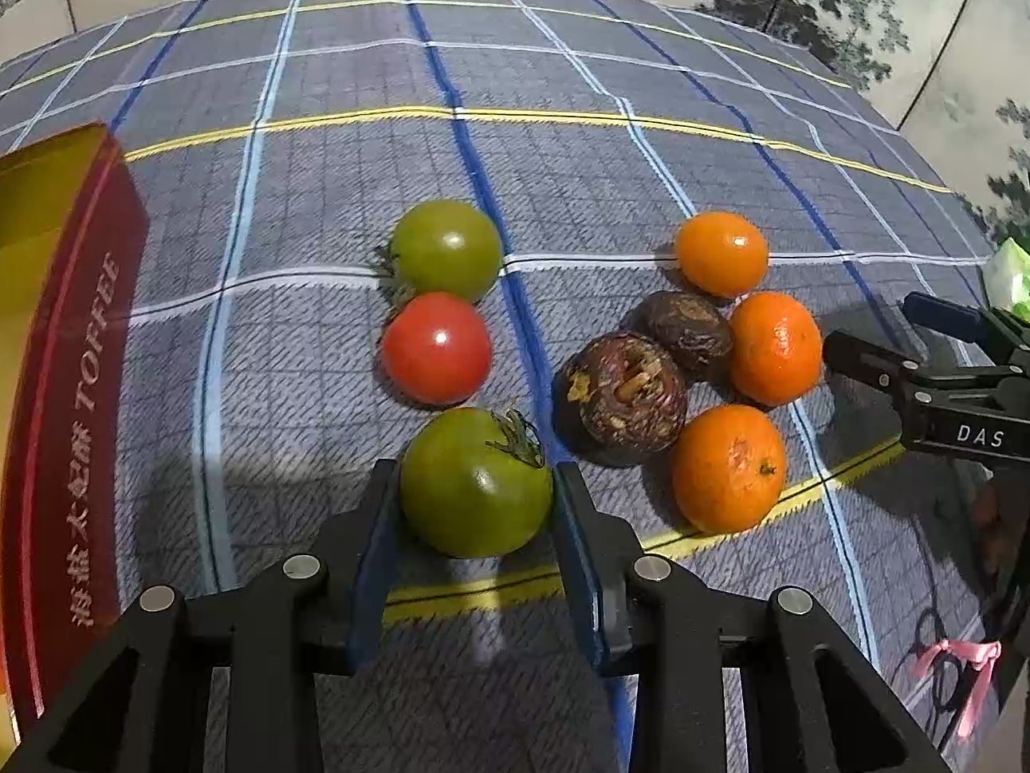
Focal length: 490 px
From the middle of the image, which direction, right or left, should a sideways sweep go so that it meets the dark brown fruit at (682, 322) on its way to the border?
right
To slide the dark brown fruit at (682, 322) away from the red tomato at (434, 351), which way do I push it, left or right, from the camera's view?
right
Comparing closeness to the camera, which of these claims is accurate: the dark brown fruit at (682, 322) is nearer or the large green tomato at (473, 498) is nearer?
the large green tomato is nearer
